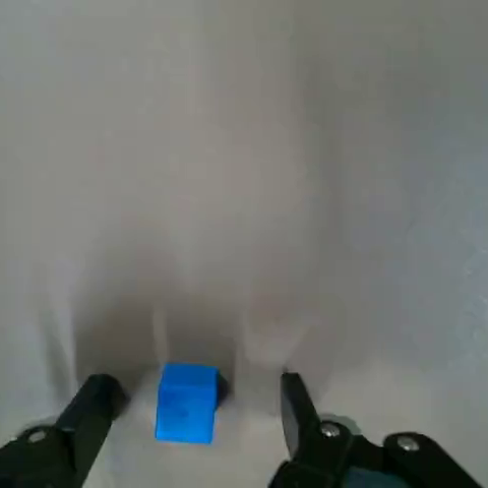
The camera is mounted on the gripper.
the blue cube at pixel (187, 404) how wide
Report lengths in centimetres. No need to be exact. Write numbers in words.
two centimetres
